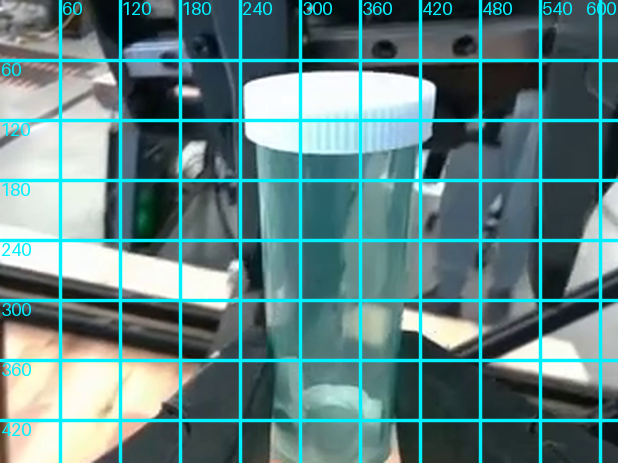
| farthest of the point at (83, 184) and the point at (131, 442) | The point at (83, 184) |
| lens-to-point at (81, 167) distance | 301.5 centimetres |
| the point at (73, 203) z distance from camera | 264.7 centimetres |
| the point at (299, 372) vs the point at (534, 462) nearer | The point at (534, 462) |
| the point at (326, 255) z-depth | 9.3 centimetres |
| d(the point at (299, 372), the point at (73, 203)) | 274.6 centimetres |
